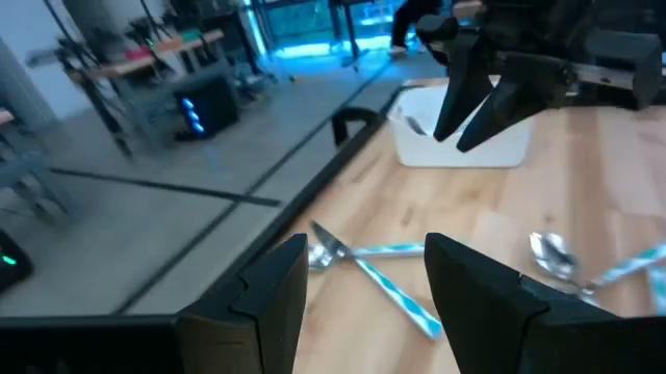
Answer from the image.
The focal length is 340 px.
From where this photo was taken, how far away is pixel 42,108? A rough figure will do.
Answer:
about 12 feet
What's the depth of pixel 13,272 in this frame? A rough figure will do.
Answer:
about 6 feet
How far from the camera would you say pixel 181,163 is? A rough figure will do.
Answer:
about 9 feet
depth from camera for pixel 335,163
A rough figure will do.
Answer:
about 2 feet
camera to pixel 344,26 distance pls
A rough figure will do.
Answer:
about 15 feet
